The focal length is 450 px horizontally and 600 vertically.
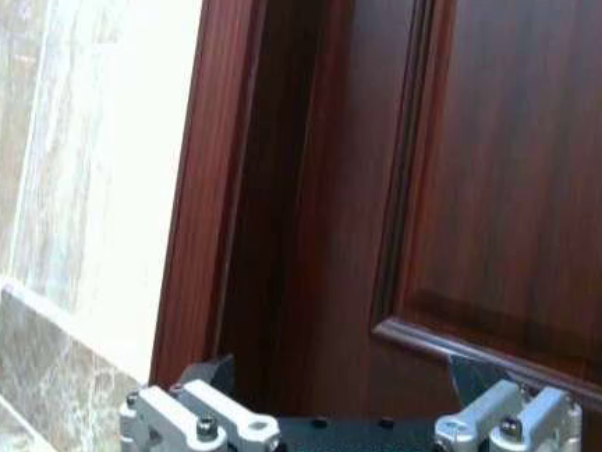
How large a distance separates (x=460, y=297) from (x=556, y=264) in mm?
88

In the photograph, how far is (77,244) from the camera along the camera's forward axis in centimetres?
64.1

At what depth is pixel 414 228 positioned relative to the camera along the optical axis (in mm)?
471

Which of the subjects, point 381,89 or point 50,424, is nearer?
point 381,89

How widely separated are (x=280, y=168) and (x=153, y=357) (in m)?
0.209

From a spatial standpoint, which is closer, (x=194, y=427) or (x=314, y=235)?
(x=194, y=427)

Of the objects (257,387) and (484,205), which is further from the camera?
(257,387)

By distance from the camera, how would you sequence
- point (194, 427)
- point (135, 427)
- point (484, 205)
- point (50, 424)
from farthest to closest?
point (50, 424), point (484, 205), point (135, 427), point (194, 427)

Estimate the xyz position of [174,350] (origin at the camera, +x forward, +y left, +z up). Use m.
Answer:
(0.485, 0.132, -0.098)

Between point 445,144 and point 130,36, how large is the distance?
1.411 feet

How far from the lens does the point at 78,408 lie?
0.577 meters

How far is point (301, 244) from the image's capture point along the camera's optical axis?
21.44 inches

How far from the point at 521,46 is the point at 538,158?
8.3 centimetres

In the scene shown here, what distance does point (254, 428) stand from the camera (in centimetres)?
13.4

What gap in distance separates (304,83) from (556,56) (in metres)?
0.267

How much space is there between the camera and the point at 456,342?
43.7cm

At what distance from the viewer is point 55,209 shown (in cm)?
68.2

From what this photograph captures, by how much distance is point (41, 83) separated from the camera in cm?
74.0

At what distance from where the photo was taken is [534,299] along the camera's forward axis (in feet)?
1.317

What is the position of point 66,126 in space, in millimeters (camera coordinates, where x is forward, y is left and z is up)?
(687, 348, 112)

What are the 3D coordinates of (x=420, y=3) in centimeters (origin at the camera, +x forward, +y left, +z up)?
(48.6, -13.0, 18.1)

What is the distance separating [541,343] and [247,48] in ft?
1.163

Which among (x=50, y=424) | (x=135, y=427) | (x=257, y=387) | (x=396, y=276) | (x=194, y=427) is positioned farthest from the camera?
(x=50, y=424)
